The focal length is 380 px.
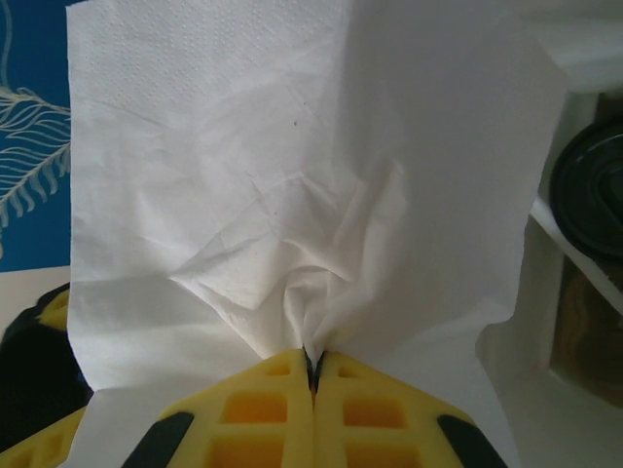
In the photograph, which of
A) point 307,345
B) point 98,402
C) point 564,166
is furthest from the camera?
point 564,166

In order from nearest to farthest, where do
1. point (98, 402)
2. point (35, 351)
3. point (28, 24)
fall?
point (98, 402) → point (35, 351) → point (28, 24)

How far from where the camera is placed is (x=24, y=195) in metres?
0.477

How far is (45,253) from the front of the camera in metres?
0.484

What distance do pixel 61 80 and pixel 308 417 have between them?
1.965ft

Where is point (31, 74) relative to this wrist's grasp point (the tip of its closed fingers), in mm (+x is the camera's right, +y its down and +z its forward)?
(-357, -237, 391)

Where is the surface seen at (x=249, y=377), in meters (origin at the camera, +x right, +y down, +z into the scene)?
(-0.012, 0.028, 0.076)

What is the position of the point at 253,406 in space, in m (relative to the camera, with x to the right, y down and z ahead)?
(-0.011, 0.032, 0.072)

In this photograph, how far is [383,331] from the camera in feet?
0.345

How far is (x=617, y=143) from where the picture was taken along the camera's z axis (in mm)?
203

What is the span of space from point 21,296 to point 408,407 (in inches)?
21.38

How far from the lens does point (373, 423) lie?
7.1 centimetres

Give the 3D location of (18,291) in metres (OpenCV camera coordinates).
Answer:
(-0.355, 0.069, 0.461)

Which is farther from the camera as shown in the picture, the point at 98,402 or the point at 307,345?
the point at 98,402

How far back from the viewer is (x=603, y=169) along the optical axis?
0.684 feet

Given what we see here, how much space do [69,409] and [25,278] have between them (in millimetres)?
355

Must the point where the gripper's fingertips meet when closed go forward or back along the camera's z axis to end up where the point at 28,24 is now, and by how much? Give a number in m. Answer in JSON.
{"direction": "forward", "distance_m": 0.378}

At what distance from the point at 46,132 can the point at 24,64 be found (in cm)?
8.3

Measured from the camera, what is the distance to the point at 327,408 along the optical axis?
0.065m

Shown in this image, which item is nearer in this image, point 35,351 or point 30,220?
point 35,351

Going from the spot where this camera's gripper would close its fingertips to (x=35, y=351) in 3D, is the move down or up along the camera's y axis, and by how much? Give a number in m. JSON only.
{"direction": "down", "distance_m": 0.029}

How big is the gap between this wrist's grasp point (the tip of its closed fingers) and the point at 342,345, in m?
0.009

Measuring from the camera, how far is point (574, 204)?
0.221 m

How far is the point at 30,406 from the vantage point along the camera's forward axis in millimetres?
181

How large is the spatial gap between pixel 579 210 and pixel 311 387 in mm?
217

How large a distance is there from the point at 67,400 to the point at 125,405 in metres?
0.093
